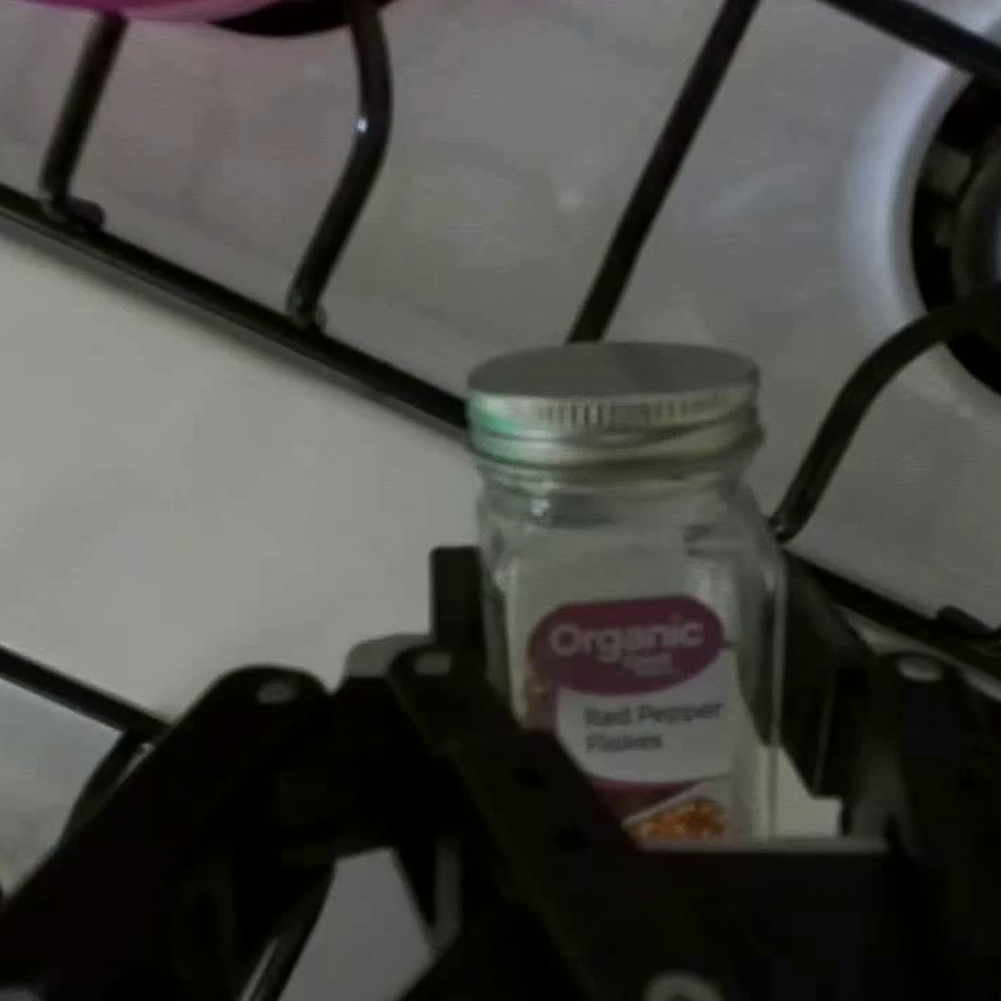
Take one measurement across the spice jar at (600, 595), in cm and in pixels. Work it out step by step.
Actual size: about 4.2 cm
Edges: (484, 605), (785, 581)
Apparent size = sqrt((785 - 484)^2 + (605 - 581)^2) = 302 px
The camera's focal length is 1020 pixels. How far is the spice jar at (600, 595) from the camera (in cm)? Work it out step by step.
Distance from the camera = focal length * actual size / apparent size = 1020 * 4.2 / 302 = 14.2 cm
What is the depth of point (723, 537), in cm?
13.5
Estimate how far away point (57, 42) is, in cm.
25.0
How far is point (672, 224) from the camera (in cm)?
25.7
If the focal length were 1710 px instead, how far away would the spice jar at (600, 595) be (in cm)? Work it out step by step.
Distance from the camera = focal length * actual size / apparent size = 1710 * 4.2 / 302 = 23.8 cm
